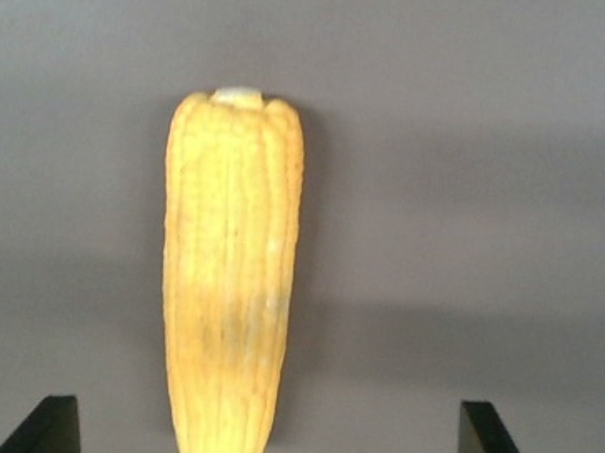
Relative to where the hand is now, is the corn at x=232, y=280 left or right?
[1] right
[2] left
[2]
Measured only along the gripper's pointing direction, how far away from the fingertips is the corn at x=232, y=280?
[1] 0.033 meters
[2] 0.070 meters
[2]
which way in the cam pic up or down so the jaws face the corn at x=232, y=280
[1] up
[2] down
[1]
